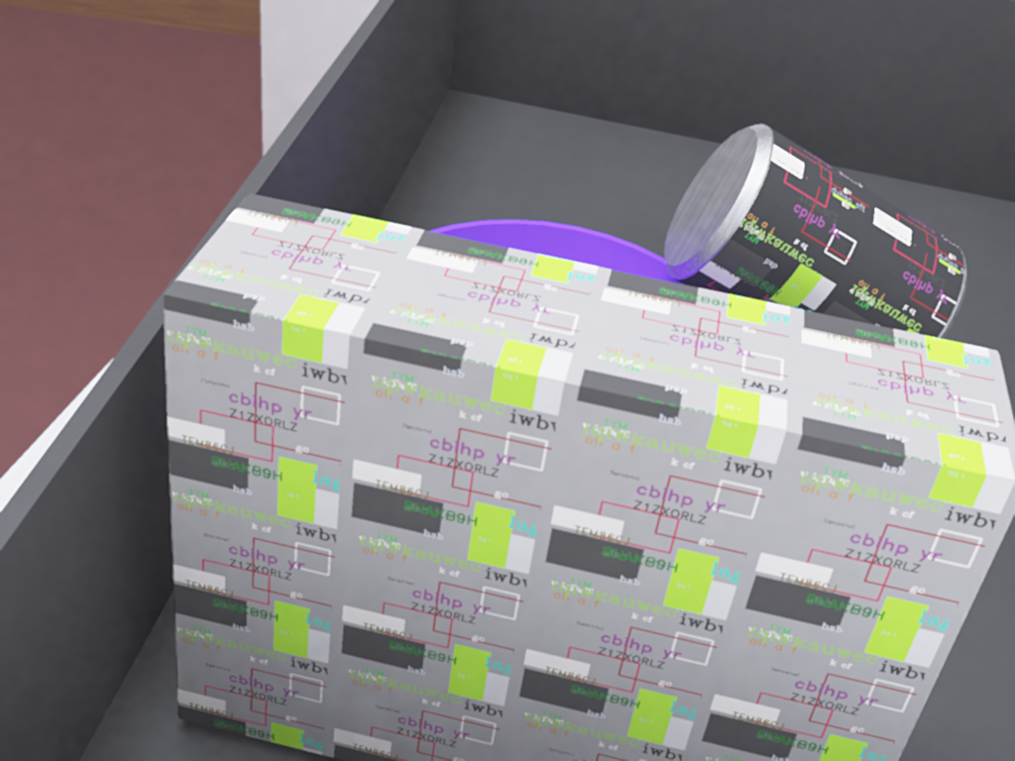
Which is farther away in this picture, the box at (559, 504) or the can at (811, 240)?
The can
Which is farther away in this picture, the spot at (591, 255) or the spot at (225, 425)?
The spot at (591, 255)
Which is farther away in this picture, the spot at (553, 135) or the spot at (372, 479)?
The spot at (553, 135)
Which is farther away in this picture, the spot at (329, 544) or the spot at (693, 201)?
The spot at (693, 201)
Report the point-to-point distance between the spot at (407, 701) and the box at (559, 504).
9.6 centimeters
